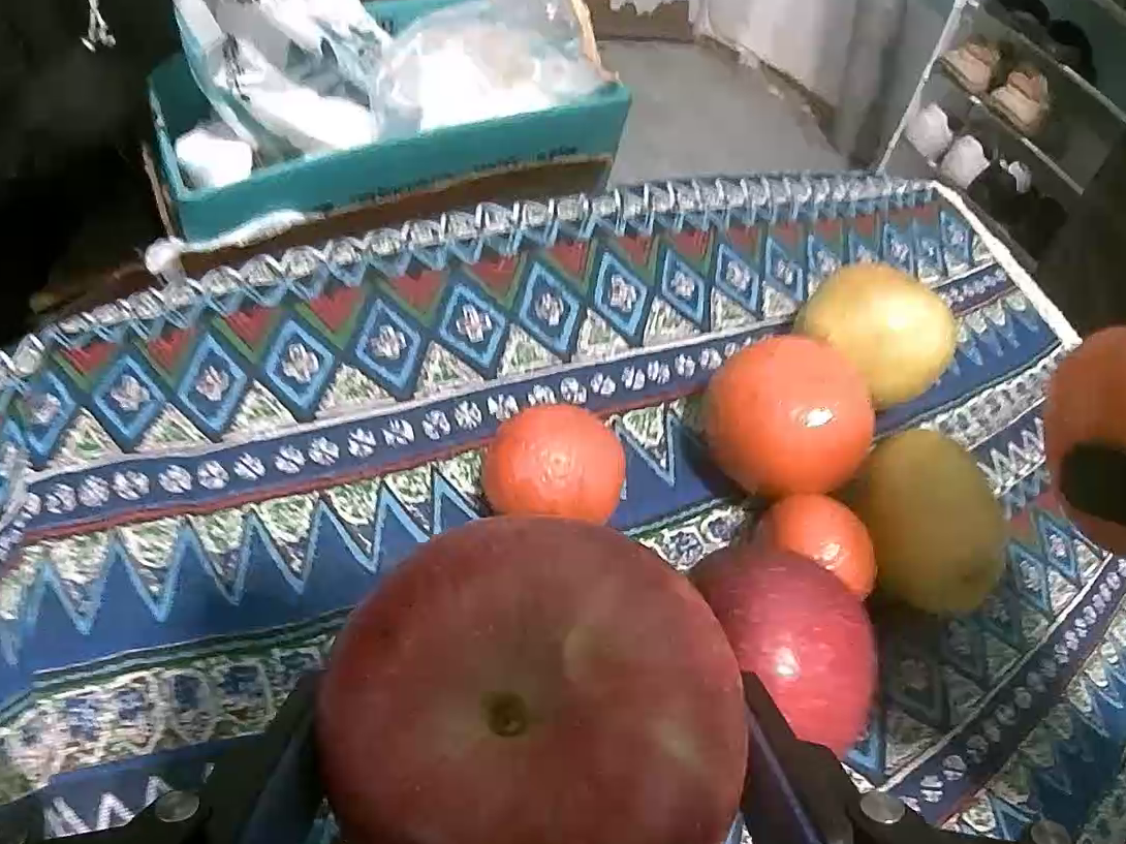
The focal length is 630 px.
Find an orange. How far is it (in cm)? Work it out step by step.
Location: (555, 461)
Opposite edges: (486, 455), (624, 467)
Size in the image = sqrt((624 - 486)^2 + (467 - 455)^2) = 139 px
True size: about 4.3 cm
Depth = focal length * true size / size in the image = 630 * 4.3 / 139 = 19.5 cm
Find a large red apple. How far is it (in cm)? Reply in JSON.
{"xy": [531, 708], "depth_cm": 7.7}
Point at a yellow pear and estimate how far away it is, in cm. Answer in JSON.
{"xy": [887, 320], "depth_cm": 22.7}
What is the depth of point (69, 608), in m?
0.159
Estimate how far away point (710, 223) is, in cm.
29.4
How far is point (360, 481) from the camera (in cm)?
21.4
